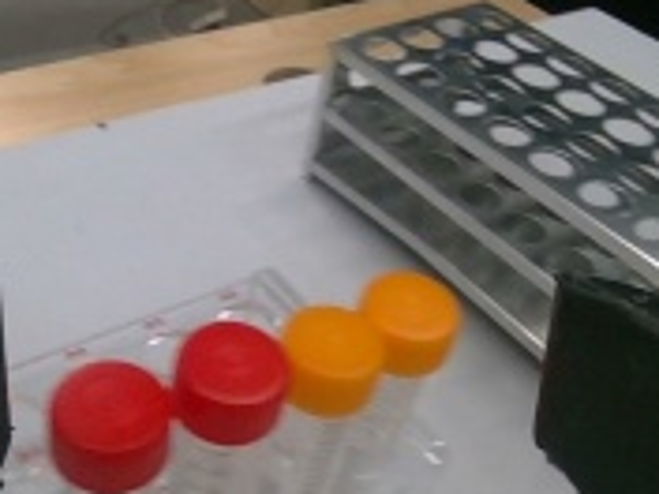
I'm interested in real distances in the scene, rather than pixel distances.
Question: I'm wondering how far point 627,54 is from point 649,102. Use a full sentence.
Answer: Taking depth into account, point 649,102 and point 627,54 are 23.8 centimeters apart.

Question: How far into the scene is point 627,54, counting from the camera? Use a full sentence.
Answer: The distance between the camera and point 627,54 comes out to 59.0 centimeters.

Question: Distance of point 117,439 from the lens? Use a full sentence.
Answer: Relative to the camera, point 117,439 sits at a depth of 12.2 centimeters.

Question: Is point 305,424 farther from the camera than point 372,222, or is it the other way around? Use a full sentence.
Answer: Comparing point 372,222 and point 305,424, the more distant object is point 372,222.

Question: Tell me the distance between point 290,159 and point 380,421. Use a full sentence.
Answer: Measured point to point, point 290,159 and point 380,421 are 25.4 centimeters apart.

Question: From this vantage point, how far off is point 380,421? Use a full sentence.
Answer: From the lens, point 380,421 is about 18.3 centimeters away.

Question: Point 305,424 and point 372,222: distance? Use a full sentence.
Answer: Taking depth into account, point 305,424 and point 372,222 are 24.1 centimeters apart.

